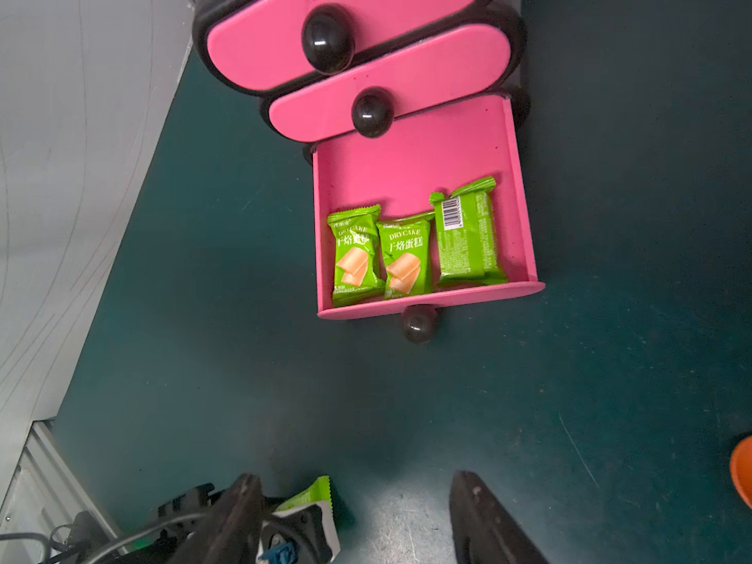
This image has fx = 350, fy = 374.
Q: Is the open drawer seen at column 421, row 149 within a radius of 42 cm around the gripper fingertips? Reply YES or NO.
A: YES
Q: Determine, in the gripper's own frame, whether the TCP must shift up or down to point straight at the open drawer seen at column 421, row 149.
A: up
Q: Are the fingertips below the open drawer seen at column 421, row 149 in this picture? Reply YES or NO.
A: YES
